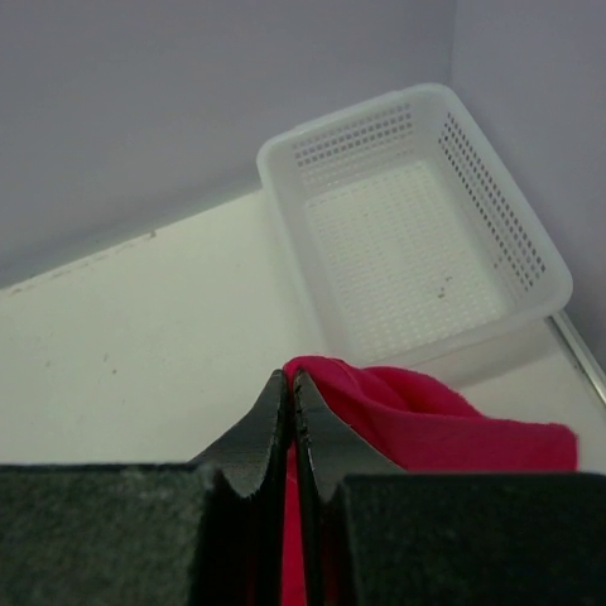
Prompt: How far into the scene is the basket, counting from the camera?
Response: approximately 64.2 centimeters

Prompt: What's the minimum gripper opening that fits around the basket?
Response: approximately 26.3 centimeters

